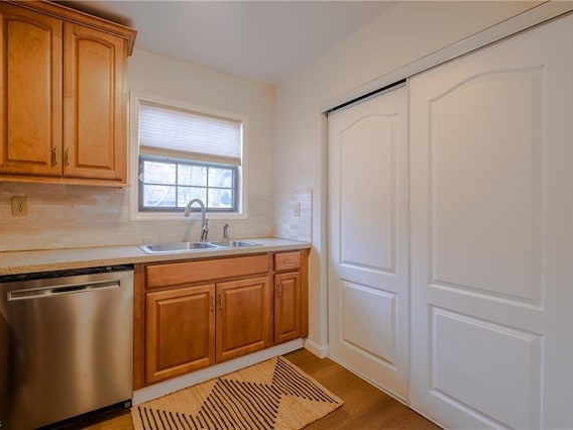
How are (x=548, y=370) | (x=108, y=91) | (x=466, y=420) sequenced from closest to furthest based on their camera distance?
(x=548, y=370) < (x=466, y=420) < (x=108, y=91)

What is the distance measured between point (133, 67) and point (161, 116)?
1.35 feet

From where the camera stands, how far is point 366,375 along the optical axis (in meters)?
2.07

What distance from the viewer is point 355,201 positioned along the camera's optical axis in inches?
84.7

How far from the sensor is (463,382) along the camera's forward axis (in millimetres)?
1526

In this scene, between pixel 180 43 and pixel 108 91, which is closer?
pixel 108 91

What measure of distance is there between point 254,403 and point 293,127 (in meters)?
2.23

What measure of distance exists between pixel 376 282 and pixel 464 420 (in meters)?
0.84

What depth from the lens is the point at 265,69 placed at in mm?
2635

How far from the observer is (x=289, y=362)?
89.8 inches

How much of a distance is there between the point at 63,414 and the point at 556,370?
239 centimetres

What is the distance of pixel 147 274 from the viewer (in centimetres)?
176

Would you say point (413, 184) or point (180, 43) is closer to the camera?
point (413, 184)

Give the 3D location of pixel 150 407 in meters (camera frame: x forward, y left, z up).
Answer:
(1.74, 0.83, -1.18)

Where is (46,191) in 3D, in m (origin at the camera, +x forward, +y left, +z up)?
(1.96, 1.67, 0.16)

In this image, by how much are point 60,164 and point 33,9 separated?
0.89 m

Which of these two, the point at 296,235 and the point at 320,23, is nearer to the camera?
the point at 320,23

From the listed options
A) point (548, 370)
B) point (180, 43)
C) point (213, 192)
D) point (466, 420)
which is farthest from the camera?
point (213, 192)

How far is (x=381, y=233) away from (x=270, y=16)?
5.40 ft

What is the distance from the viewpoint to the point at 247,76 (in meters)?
2.77

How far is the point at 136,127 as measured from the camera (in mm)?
2294

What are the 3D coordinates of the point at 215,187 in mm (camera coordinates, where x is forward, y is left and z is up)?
(2780, 697, 271)

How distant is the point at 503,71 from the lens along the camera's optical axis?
1.37 metres
